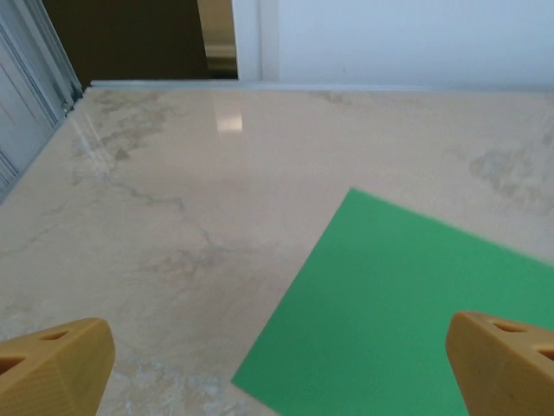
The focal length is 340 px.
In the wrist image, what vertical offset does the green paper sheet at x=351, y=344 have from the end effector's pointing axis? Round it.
A correction of 4 inches down.
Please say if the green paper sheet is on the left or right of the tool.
For the green paper sheet, it's right.
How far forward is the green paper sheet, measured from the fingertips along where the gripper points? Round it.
4 inches in the pointing direction.
